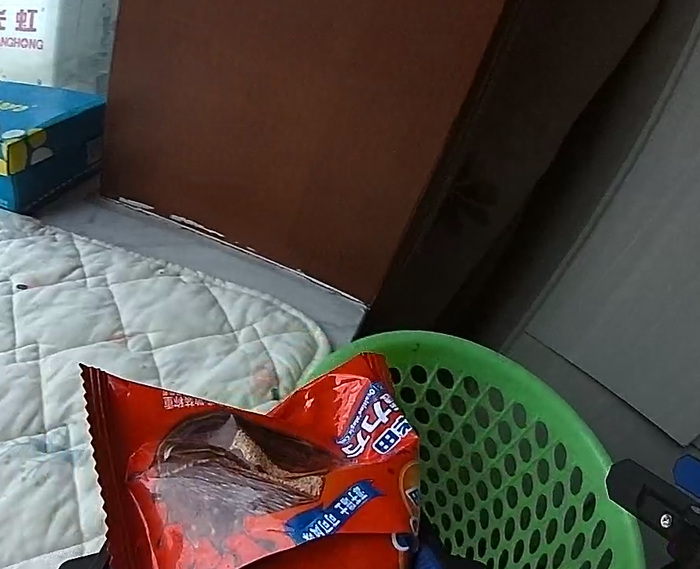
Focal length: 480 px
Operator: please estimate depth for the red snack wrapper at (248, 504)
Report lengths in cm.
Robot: 9.2
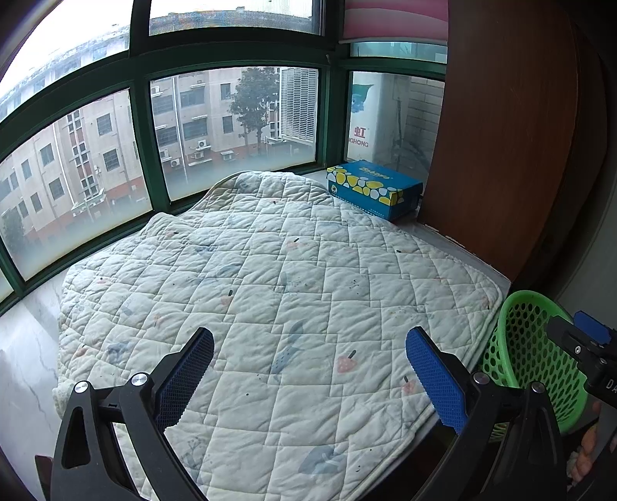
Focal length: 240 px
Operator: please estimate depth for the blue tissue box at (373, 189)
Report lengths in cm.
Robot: 54.6
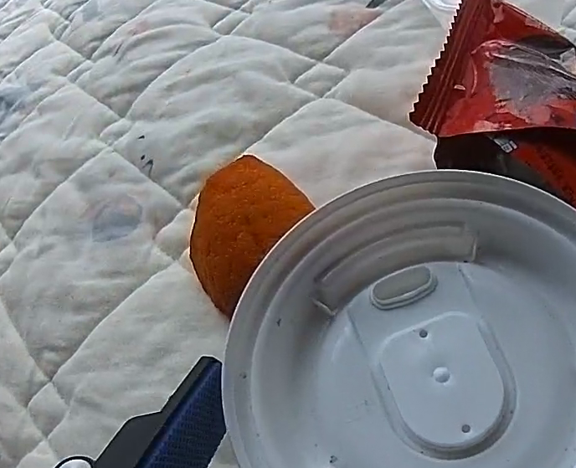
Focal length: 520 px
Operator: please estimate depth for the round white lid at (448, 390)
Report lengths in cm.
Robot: 10.8
